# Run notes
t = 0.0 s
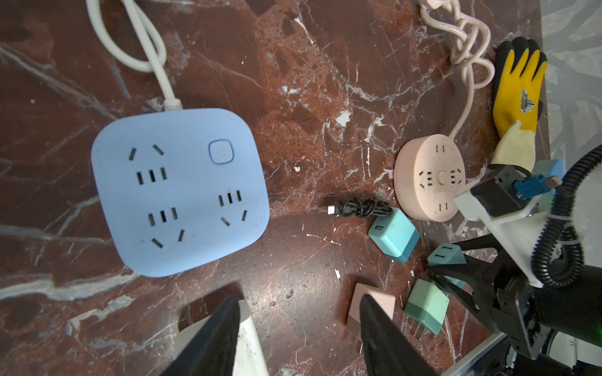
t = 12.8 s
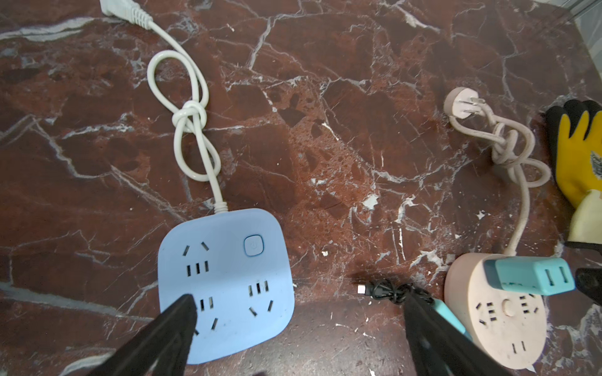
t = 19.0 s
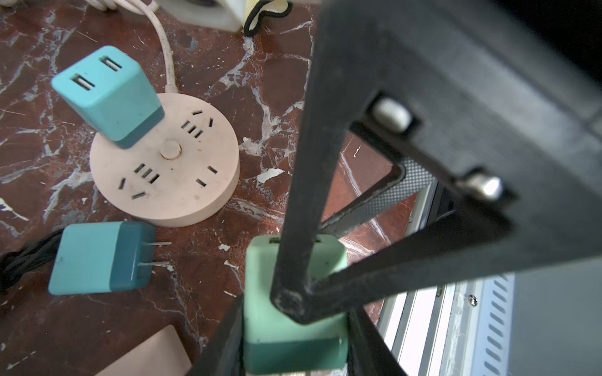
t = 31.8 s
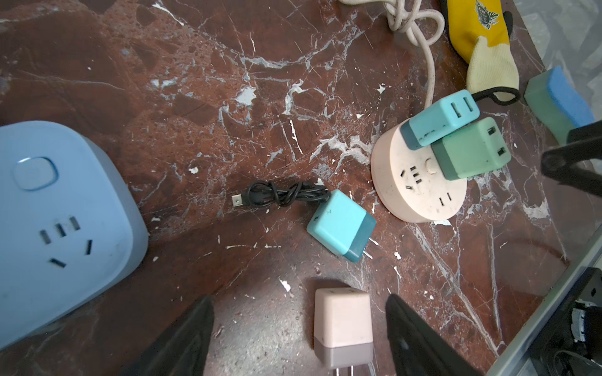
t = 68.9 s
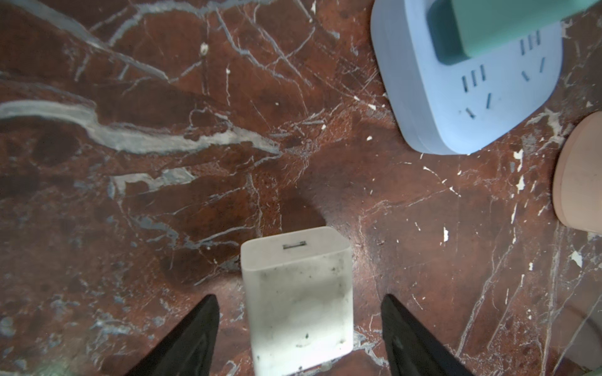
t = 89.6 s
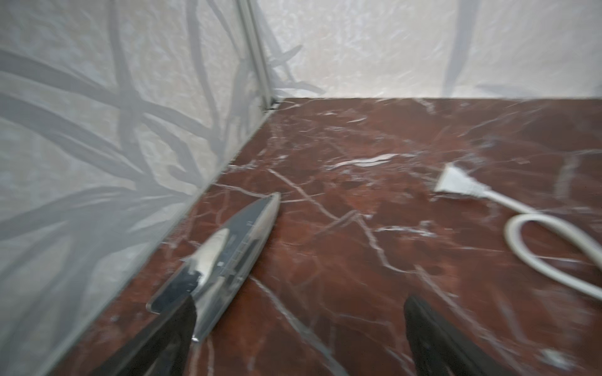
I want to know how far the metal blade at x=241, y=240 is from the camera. Approximately 22.7 centimetres.
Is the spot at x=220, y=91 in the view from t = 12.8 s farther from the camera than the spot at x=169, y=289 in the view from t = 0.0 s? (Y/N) Y.
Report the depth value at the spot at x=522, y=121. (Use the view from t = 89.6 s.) Approximately 31.3 centimetres.
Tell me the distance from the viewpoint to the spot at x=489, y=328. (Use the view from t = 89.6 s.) Approximately 15.9 centimetres.
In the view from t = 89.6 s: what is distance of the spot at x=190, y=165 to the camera Approximately 38.7 centimetres.
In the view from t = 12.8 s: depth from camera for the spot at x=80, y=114 Approximately 19.7 centimetres.
